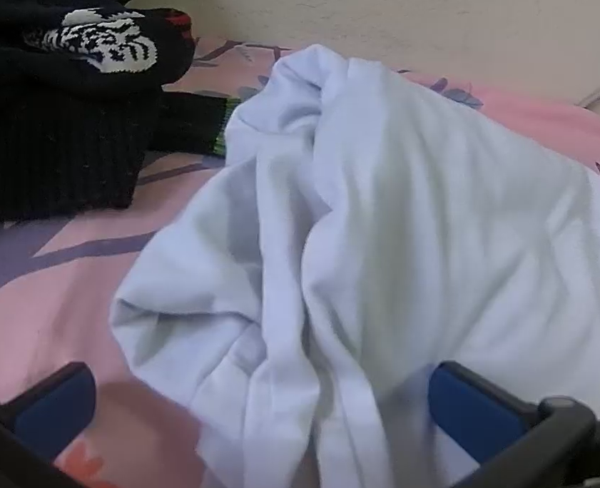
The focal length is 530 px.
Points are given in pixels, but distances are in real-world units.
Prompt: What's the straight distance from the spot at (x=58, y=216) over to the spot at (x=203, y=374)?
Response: Roughly 4.5 in in a straight line.

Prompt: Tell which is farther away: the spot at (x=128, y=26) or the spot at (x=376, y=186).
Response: Farther: the spot at (x=128, y=26)

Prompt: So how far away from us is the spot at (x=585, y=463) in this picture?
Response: 3.3 in from the camera.

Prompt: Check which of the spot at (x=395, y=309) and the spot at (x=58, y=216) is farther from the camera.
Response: The spot at (x=58, y=216), by depth.

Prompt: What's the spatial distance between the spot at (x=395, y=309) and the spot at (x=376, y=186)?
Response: Around 1.3 in.

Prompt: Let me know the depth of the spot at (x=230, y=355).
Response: I'd estimate 5.0 in.

